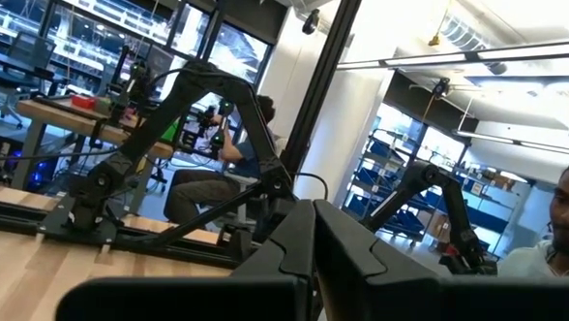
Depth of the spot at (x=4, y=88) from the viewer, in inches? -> 145.3 inches
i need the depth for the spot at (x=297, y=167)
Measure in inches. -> 28.1 inches
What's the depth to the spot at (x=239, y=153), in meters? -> 2.066 meters
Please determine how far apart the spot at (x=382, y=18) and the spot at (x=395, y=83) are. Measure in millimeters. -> 1492 millimeters
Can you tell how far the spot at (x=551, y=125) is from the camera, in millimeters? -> 4516 millimeters
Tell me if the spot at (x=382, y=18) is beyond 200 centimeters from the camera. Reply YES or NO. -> YES
